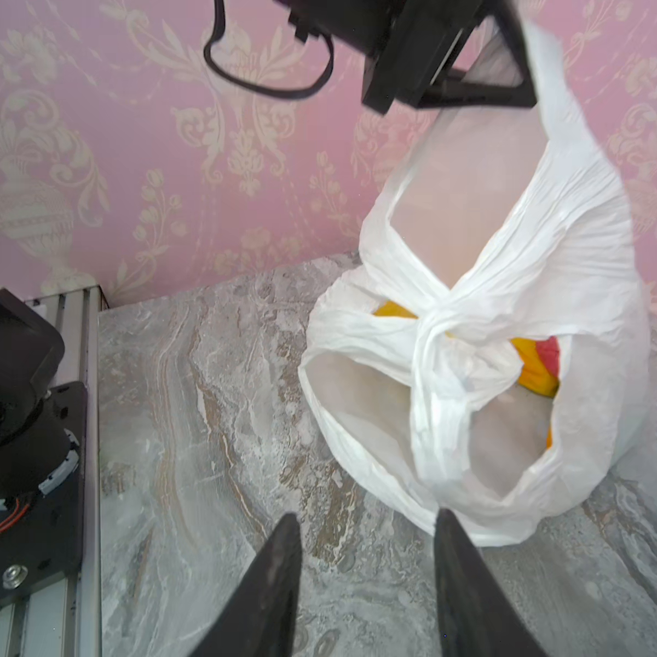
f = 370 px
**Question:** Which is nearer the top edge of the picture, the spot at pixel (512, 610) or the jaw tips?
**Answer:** the jaw tips

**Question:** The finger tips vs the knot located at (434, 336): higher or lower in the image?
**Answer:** lower

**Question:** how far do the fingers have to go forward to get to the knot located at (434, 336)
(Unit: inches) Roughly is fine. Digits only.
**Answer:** 4

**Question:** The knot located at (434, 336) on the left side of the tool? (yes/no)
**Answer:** no

